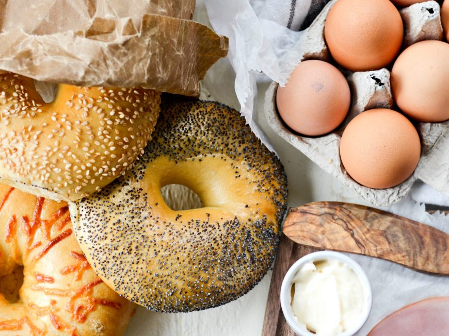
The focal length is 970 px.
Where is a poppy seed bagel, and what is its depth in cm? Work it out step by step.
Position in the image: (194, 235)
Endpoints: (120, 292), (254, 135)
Size in pixels = √((254 - 120)² + (292 - 135)²) = 206 px
Actual size ≈ 11.2 cm
Distance from the camera = focal length × actual size / size in pixels = 970 × 11.2 / 206 = 52.7 cm
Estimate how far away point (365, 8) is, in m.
0.511
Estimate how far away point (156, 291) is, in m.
0.521
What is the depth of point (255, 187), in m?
0.535
